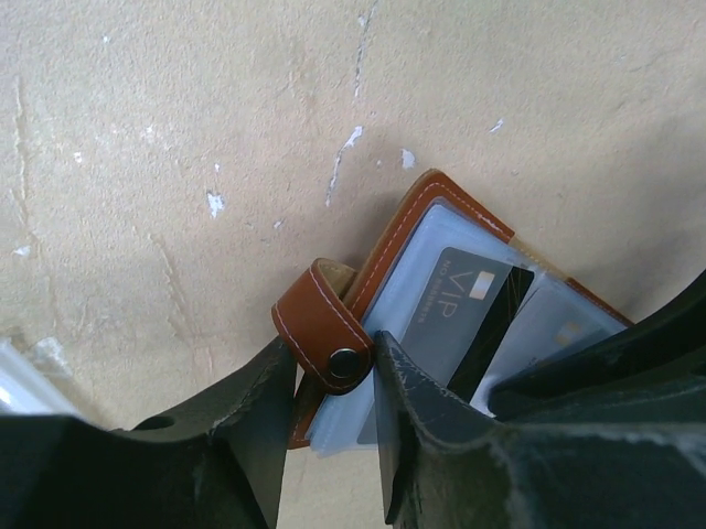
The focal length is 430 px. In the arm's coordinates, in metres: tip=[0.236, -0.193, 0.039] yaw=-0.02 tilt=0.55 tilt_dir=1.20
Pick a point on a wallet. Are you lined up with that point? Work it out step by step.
Wallet: at (317, 316)
Where the gripper would land: (334, 340)
Error right in the image ≈ -0.007 m
Error up in the image ≈ 0.017 m
Image right, in the arm's axes = (cos(yaw), sin(yaw)) = (cos(-0.02), sin(-0.02)) = (1.000, -0.020)
Image up, in the arm's axes = (-sin(yaw), cos(yaw)) = (0.020, 1.000)
Move = error right * image right + error up * image up = -0.007 * (1.000, -0.020) + 0.017 * (0.020, 1.000) = (-0.007, 0.017) m
Target = tip + move = (0.236, -0.193) + (-0.007, 0.017) = (0.229, -0.176) m
Distance to move = sqrt((-0.007)^2 + 0.017^2) = 0.018 m
Lined up (within 0.02 m)? 0.018 < 0.02, so yes
